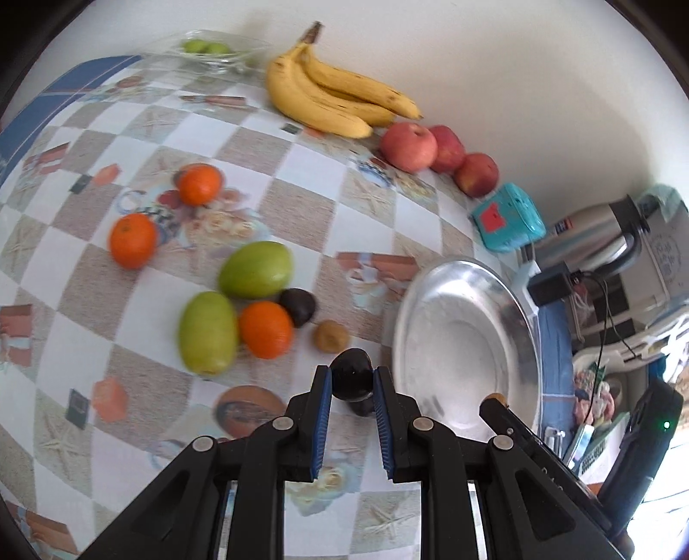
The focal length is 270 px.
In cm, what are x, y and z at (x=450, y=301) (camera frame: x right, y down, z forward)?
(10.9, -0.2, 27.1)

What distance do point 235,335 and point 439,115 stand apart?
454 millimetres

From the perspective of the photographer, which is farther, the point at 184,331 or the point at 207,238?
the point at 207,238

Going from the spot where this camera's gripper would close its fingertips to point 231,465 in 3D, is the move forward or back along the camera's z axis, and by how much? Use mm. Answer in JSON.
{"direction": "back", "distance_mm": 70}

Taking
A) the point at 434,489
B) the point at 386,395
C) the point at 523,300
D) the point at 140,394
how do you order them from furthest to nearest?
the point at 523,300, the point at 140,394, the point at 386,395, the point at 434,489

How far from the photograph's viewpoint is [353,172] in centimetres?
27.3

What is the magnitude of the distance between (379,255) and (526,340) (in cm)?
22.3

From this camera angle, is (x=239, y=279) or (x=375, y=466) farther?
(x=375, y=466)

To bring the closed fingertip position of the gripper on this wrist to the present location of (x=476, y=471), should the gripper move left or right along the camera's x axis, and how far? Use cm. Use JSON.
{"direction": "right", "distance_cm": 3.7}

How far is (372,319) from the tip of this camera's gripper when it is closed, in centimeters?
9.7

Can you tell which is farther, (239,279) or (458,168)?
(458,168)

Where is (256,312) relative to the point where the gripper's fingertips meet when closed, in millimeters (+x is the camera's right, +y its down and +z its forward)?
(-55, -30, 22)

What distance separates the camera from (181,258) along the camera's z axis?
16.8 centimetres

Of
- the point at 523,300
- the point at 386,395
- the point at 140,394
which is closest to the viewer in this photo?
the point at 386,395

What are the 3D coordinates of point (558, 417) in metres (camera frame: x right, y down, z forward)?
(0.373, 0.202, 0.328)

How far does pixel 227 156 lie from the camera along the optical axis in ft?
0.690

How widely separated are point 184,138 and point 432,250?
30.3 centimetres

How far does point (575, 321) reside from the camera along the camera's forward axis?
477mm

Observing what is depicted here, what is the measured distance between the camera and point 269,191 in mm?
218

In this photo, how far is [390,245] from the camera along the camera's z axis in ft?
0.850

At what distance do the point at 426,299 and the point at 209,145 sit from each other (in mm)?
271

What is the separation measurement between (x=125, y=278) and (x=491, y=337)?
1.228 ft

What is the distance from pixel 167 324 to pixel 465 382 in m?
0.273

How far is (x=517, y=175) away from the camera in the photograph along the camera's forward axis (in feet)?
1.355

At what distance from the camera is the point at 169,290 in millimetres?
158

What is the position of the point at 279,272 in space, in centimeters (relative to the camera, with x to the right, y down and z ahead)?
(-4.5, -2.0, 16.8)

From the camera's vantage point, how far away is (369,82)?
0.265 meters
